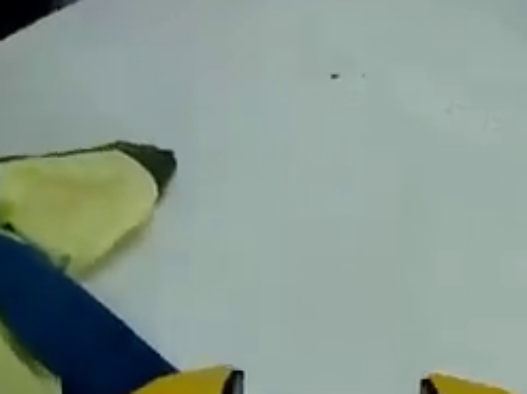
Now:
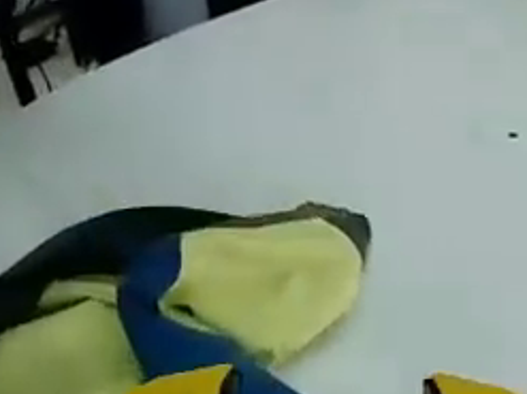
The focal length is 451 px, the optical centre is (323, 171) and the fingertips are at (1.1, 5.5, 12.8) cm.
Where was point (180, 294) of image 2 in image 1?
[2, 213]
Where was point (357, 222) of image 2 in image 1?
[159, 156]
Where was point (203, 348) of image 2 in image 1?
[12, 251]
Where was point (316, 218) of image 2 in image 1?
[115, 150]
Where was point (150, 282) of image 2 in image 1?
out of view
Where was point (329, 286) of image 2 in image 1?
[122, 204]
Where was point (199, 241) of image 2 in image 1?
[14, 169]
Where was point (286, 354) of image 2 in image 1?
[84, 260]
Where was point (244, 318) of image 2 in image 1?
[51, 231]
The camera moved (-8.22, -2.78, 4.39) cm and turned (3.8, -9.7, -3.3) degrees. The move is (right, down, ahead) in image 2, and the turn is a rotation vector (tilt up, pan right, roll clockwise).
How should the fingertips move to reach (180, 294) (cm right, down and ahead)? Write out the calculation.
Same point in image 1: (2, 213)
Lens distortion: too large to triangulate
Estimated depth ≈ 18.8 cm
Right of the camera ≈ -6.3 cm
Down from the camera ≈ 5.5 cm
Offset = (right, down, depth) - fingertips = (-6.3, 5.5, 18.8) - (1.1, 5.5, 12.8) = (-7.4, 0.0, 6.0) cm
Between the fingers? no
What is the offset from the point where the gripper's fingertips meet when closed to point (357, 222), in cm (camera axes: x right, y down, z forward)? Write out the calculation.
Same point in image 1: (159, 156)
Lens distortion: small
With the camera's turn undone = (159, 156) rotated by (-3.8, 9.7, 3.3) degrees = (241, 179)
Disparity in x = 241 - 357 = -116 px
Pixels from centre = 241 - 323 = -82 px
Depth = (focal length · move right - pixels from centre · move ahead) / disparity = (451 · (-8.22) - (-82) · 4.39) / (-116) = (-3707.22 - (-359.98)) / (-116) = -3347.24 / (-116) = 28.9 cm
Right of the camera = (x - centre x) · depth / focal length = (357 - 323) · 28.9 / 451 = 2.2 cm
Down from the camera = (y - centre y) · depth / focal length = (222 - 171) · 28.9 / 451 = 3.3 cm
Offset = (right, down, depth) - fingertips = (2.2, 3.3, 28.9) - (1.1, 5.5, 12.8) = (1.1, -2.2, 16.1) cm
Between the fingers? no
